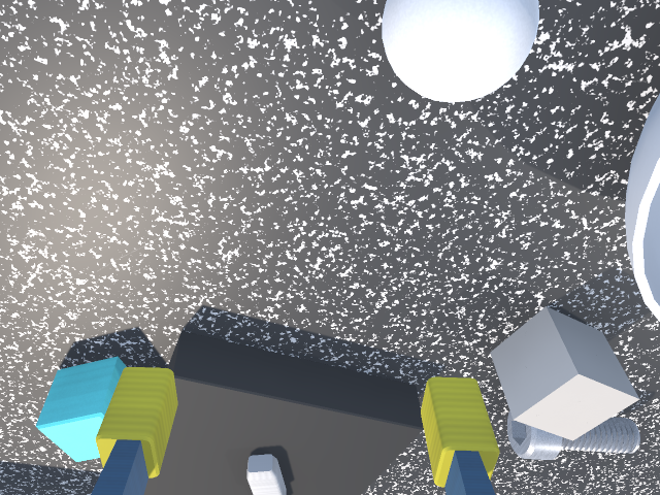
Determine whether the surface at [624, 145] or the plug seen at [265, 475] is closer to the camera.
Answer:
surface at [624, 145]
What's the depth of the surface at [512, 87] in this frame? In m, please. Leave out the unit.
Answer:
0.195
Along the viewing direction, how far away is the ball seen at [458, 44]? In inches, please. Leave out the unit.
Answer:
5.6
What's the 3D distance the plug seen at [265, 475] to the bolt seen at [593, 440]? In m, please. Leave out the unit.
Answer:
0.180
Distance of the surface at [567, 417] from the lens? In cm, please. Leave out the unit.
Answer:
26.2
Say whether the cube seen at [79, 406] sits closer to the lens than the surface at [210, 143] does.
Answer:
No.
